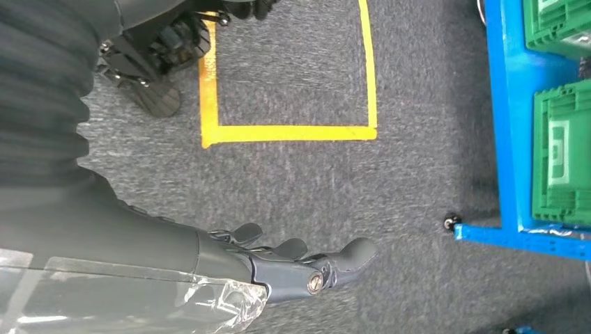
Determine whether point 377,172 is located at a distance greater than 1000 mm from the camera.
no
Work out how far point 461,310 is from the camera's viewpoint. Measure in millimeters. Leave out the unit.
836
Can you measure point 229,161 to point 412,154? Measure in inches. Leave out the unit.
19.3
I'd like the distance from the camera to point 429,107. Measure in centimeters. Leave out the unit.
84.2
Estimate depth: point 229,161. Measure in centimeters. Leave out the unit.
60.8
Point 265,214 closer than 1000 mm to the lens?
yes
